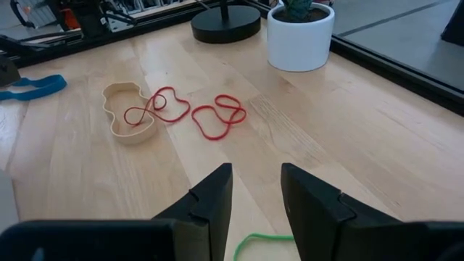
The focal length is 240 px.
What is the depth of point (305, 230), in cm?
7.9
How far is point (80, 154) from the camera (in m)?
0.287
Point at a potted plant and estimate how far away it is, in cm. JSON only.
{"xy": [300, 20], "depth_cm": 34.4}
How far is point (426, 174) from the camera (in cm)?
21.7
